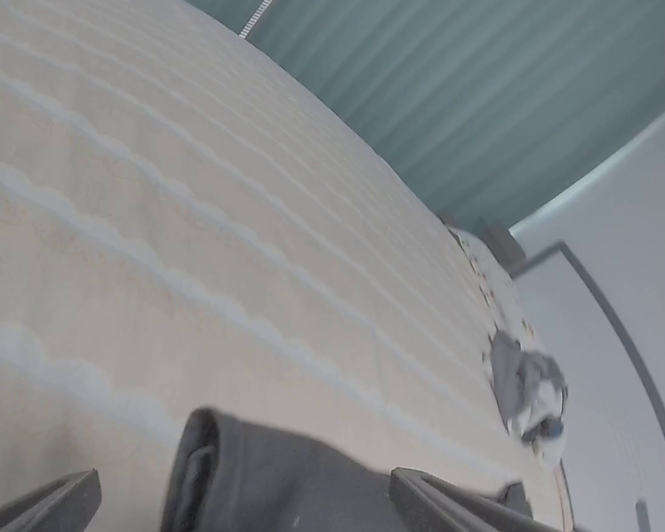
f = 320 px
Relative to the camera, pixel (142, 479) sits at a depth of 86 mm.
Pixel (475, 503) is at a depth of 65 mm.
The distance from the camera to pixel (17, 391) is 68 mm.
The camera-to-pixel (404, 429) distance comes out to 254 mm.
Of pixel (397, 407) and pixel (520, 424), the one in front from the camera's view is pixel (397, 407).
